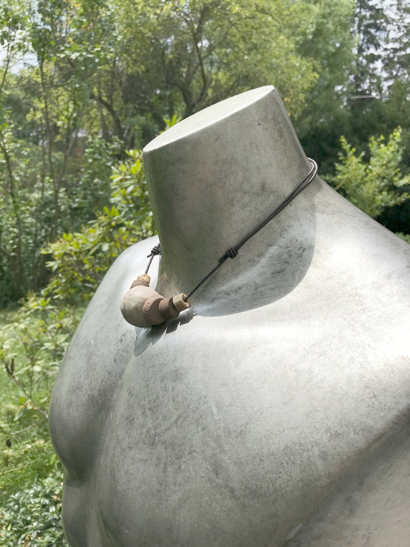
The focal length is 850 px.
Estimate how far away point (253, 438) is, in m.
0.512
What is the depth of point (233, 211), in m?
0.597
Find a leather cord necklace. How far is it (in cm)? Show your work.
Pixel: (170, 308)
Endpoints: (126, 320), (316, 174)
Size in the image = sqrt((316 - 126)^2 + (320 - 174)^2) = 240 px
True size ≈ 17.1 cm
Depth = focal length * true size / size in the image = 850 * 17.1 / 240 = 60.6 cm
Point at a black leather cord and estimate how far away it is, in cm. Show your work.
Pixel: (250, 234)
Endpoints: (145, 272), (316, 174)
Size in the image = sqrt((316 - 145)^2 + (272 - 174)^2) = 197 px
True size ≈ 13.9 cm
Depth = focal length * true size / size in the image = 850 * 13.9 / 197 = 60.0 cm
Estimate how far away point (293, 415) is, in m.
0.506
